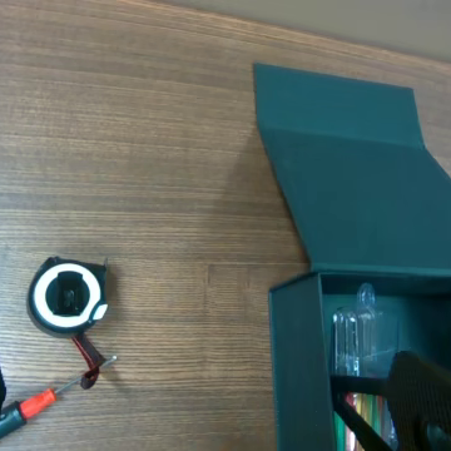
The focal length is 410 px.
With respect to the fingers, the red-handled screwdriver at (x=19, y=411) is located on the left.
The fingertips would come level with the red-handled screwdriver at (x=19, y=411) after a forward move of 0.12m.
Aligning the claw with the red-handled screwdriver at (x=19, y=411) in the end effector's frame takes 0.12m left and 0.16m down.
